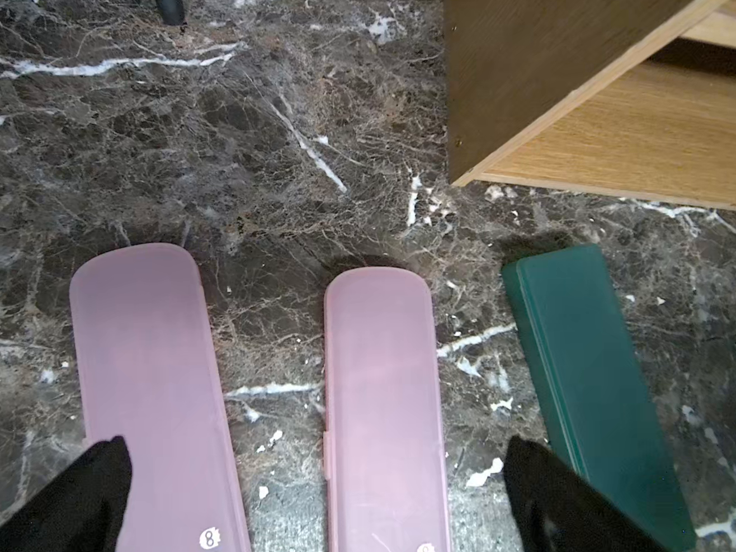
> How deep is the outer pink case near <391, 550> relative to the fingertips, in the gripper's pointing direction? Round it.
0.06 m
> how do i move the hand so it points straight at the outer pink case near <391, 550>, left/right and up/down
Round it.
right: 0.04 m, then down: 0.16 m
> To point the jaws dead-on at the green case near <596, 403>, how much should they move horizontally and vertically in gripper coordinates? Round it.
right: 0.18 m, then down: 0.11 m
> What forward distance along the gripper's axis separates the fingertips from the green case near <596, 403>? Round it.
0.12 m
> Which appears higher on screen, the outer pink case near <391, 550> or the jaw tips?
the jaw tips
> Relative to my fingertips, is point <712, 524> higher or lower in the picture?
lower
